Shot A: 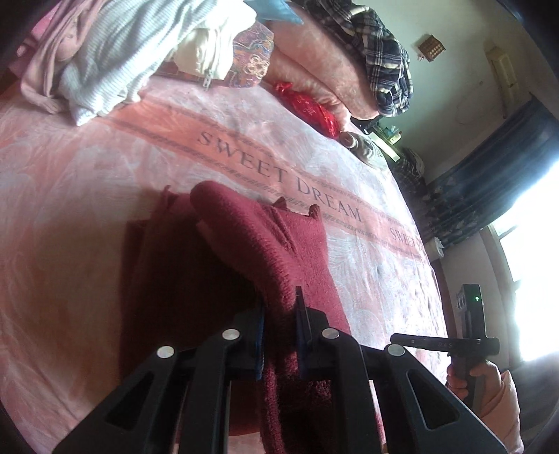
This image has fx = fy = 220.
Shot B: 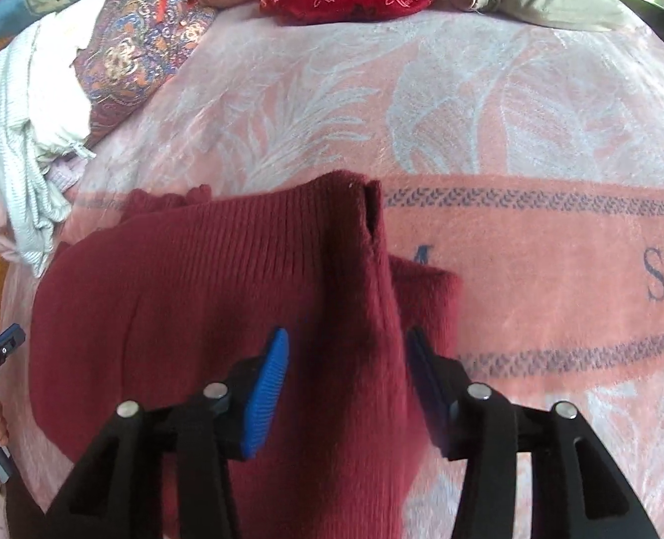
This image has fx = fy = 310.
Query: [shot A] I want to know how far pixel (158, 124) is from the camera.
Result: 301 mm.
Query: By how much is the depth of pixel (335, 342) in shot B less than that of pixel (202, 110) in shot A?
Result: 228 mm.
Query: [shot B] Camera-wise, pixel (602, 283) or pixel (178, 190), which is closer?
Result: Pixel (602, 283).
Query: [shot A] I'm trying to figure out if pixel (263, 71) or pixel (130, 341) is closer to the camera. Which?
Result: Pixel (130, 341).
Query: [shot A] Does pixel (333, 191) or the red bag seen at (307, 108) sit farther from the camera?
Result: The red bag seen at (307, 108).
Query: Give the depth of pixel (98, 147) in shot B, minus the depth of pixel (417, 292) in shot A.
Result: -121 mm.
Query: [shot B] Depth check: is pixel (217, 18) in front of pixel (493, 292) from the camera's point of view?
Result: No.
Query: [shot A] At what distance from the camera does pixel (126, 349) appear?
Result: 148 mm.
